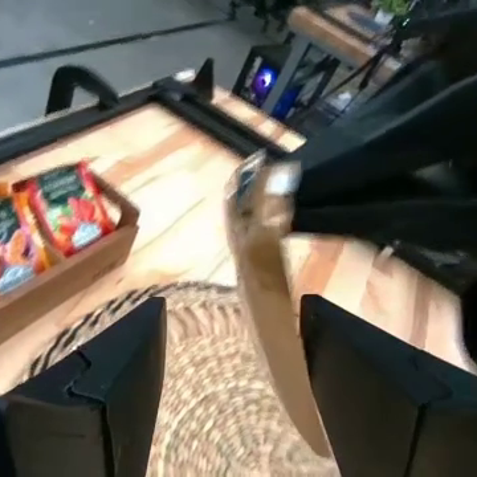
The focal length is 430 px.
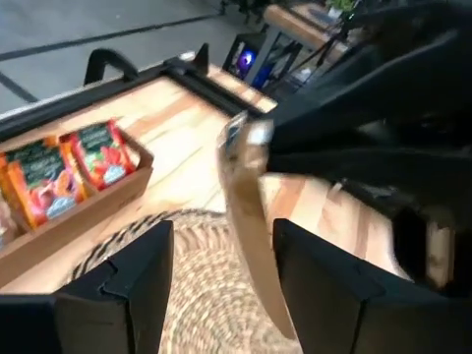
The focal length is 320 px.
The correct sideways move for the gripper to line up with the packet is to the left.
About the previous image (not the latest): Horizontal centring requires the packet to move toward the right.
